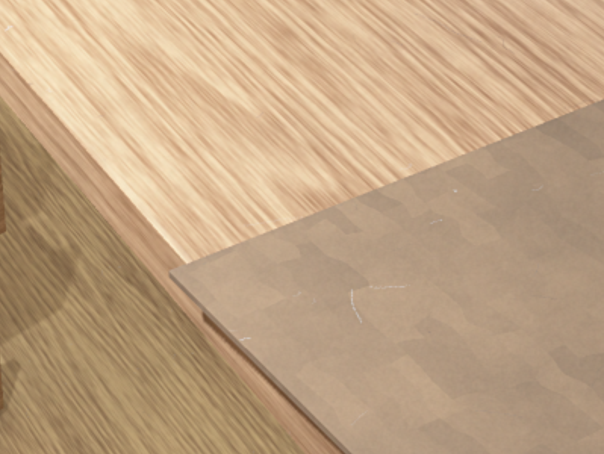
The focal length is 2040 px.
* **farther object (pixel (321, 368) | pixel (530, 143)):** pixel (530, 143)
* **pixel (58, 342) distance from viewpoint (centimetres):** 198.0
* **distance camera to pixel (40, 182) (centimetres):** 219.0
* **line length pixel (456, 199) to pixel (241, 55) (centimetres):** 12.8
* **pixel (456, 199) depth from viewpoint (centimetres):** 73.9
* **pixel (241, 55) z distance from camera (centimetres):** 81.9
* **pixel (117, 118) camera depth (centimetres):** 78.1
